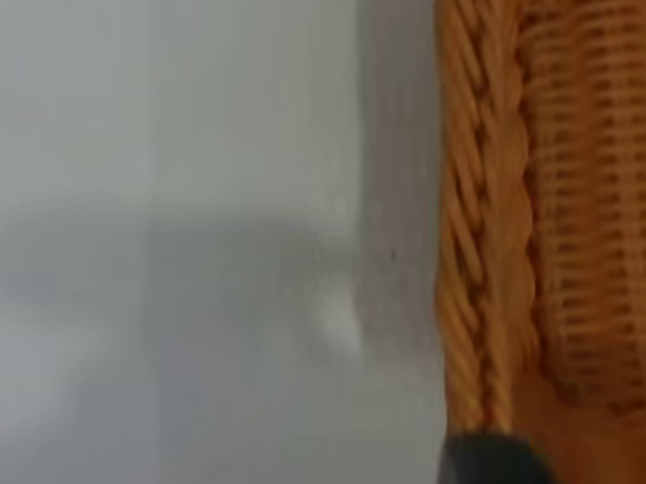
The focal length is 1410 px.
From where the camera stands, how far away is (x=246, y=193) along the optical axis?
0.427m

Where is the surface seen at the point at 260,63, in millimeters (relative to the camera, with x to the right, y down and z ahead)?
(-19, -54, 429)

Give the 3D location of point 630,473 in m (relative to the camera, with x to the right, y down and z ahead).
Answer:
(0.081, 0.061, 0.391)

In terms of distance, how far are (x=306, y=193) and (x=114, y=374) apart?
7.9 cm

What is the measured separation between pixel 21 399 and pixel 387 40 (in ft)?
0.508

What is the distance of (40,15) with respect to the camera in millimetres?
426

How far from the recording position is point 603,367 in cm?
42.2

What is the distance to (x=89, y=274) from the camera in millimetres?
423

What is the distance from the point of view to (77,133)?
16.72 inches

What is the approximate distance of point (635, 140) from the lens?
0.428m

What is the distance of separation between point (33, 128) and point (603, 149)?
16.9cm

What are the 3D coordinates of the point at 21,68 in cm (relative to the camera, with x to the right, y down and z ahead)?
(-9.1, -5.3, 42.4)

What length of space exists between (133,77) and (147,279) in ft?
0.202

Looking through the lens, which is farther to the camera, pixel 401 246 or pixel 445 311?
pixel 401 246

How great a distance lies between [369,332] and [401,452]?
37 millimetres

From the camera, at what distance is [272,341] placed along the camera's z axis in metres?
0.425

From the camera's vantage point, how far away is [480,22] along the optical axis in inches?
13.53

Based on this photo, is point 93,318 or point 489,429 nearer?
point 489,429

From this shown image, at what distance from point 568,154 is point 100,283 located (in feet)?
0.470

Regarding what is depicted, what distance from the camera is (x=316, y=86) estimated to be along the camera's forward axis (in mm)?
430
